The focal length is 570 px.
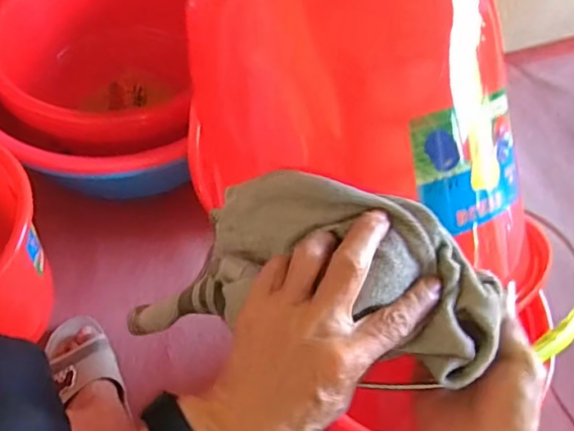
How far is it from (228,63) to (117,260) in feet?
1.964

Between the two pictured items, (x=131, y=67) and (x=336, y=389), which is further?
(x=131, y=67)

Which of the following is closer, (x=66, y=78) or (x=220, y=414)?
(x=220, y=414)

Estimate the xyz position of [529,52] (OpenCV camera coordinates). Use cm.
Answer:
(55.3, -37.1, 129.7)

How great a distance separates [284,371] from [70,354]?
1.943ft

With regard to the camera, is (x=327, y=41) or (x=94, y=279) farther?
(x=94, y=279)

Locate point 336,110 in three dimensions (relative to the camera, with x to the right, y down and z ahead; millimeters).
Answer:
(37, -78, 421)

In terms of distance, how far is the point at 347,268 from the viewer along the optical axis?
33.2cm

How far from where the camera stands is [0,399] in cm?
52.6

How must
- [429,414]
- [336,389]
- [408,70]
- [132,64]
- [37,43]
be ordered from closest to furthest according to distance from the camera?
1. [336,389]
2. [429,414]
3. [408,70]
4. [37,43]
5. [132,64]

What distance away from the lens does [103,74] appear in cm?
113.2

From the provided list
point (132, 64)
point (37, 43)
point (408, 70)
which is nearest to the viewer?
point (408, 70)

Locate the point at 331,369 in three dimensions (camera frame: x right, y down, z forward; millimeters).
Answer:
(25, 88, 326)

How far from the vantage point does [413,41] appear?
0.408 meters

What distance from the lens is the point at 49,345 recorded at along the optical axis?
86.5 cm

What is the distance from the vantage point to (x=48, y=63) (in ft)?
3.505

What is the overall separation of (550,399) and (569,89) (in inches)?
26.60

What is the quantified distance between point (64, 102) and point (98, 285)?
15.87 inches

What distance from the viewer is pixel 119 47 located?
111.6cm

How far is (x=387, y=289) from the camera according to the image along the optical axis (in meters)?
0.356

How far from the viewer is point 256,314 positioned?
35.8 cm

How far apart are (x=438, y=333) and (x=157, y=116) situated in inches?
28.04
